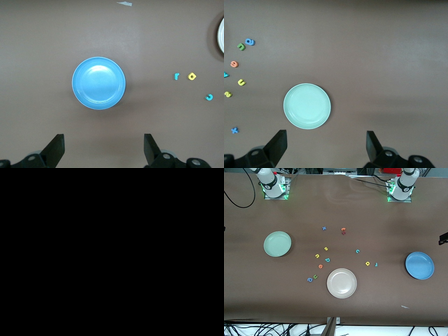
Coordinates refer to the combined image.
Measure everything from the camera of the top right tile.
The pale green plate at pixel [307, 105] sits 58.6 cm from the camera.
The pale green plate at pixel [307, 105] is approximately 19.9 cm in width.
